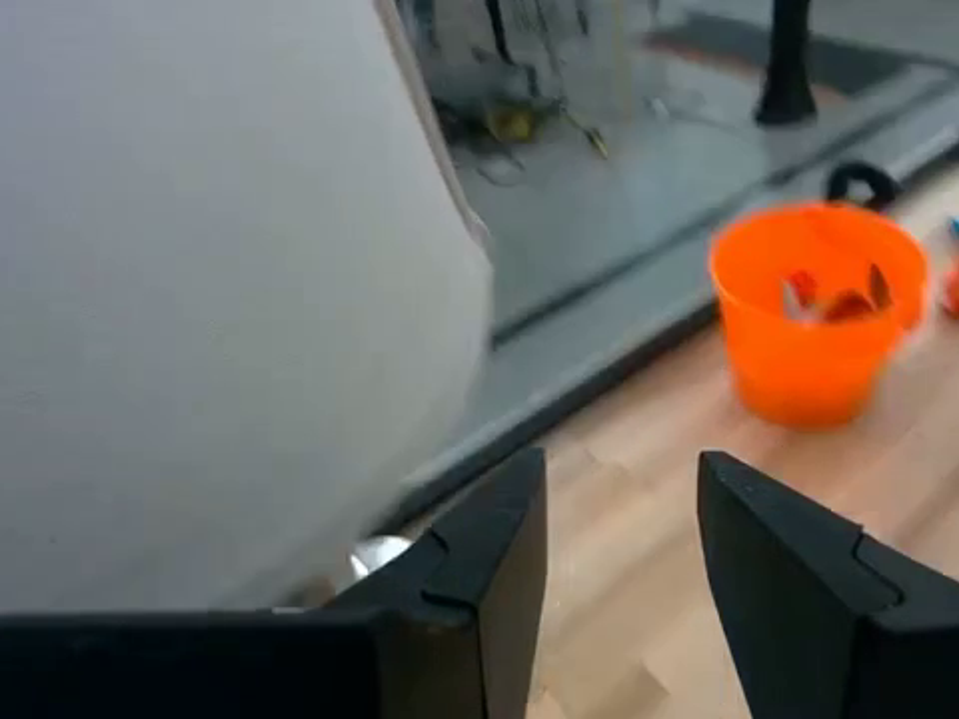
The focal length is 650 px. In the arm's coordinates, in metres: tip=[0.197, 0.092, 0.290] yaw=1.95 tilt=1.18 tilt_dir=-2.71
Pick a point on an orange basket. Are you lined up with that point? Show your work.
Orange basket: at (806, 366)
Spot straight below the gripper: below the picture
Offset right in the picture ≈ 0.127 m
Offset up in the picture ≈ 0.256 m
Picture right, in the arm's axes = (cos(yaw), sin(yaw)) = (cos(1.95), sin(1.95)) = (-0.370, 0.929)
Picture up, in the arm's axes = (-sin(yaw), cos(yaw)) = (-0.929, -0.370)
Move = offset right × picture right + offset up × picture up = 0.127 × (-0.370, 0.929) + 0.256 × (-0.929, -0.370) = (-0.285, 0.023) m
New position = tip + move = (0.197, 0.092) + (-0.285, 0.023) = (-0.088, 0.115) m
Length of the move = √((-0.285)² + 0.023²) = 0.286 m
Lined up (within 0.02 m)? 0.286 ≥ 0.02, so no
